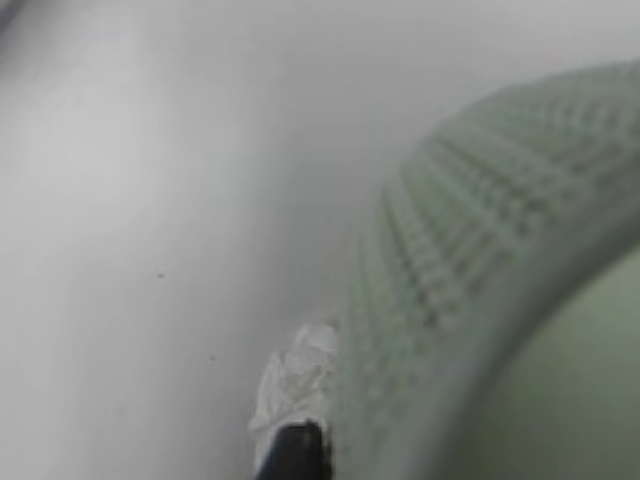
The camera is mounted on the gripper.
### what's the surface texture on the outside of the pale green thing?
It has rows of small bumps or ridges running along its outer side.

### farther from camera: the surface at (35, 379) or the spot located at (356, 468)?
the surface at (35, 379)

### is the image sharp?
No, it's blurry and soft overall, especially on the closest object.

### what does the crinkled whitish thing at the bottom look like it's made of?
thin plastic or crumpled paper

